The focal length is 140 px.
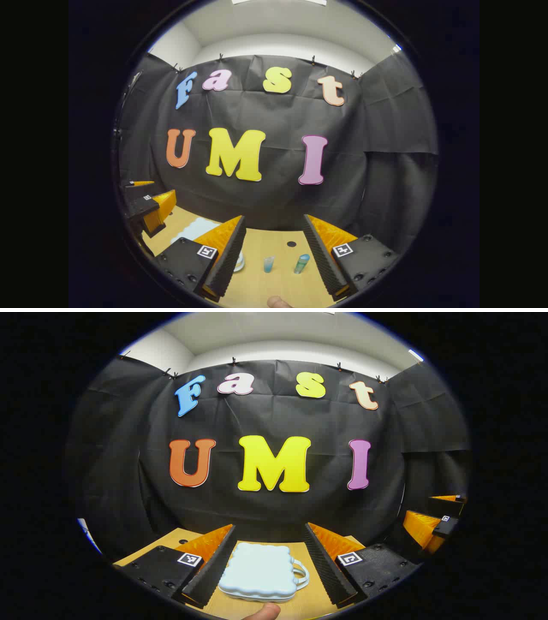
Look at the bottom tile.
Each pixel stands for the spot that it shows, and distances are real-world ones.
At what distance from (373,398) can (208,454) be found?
1.12 meters

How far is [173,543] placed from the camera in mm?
450

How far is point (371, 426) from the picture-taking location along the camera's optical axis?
618mm

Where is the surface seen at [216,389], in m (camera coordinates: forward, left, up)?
(0.640, 0.343, 0.540)

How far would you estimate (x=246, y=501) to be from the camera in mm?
618

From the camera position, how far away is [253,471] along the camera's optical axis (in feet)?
2.04

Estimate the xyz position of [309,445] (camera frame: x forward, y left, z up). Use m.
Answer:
(0.624, -0.173, 0.125)

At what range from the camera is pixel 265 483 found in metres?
0.62

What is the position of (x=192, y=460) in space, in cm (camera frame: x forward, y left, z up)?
(62.8, 42.7, 4.0)

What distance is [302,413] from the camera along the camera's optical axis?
25.14 inches

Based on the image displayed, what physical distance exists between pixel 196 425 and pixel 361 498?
1028 millimetres

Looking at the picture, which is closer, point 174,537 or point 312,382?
point 174,537

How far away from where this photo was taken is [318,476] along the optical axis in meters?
0.62

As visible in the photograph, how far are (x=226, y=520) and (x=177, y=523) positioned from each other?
37.8 centimetres

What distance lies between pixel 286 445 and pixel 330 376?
25.77 inches

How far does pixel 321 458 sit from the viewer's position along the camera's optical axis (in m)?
0.62

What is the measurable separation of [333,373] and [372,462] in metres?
0.72

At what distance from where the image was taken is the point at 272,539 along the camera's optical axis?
628mm

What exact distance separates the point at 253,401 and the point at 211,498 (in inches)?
24.27
